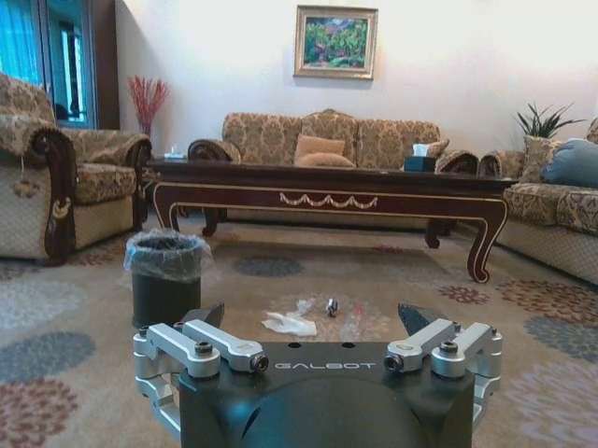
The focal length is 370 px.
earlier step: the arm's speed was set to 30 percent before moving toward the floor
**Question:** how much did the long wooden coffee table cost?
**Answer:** can't tell from the photo

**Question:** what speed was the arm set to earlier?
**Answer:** 30 percent

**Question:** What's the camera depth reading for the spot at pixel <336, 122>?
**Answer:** 348 centimeters

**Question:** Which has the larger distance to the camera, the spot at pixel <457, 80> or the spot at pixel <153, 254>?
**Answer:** The spot at pixel <457, 80>

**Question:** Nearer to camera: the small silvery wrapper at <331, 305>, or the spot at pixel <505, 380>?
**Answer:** The spot at pixel <505, 380>

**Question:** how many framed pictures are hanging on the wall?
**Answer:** there's one framed picture on the wall.

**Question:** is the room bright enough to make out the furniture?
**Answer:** yes, it's lit well enough

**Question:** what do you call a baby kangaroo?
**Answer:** a joey

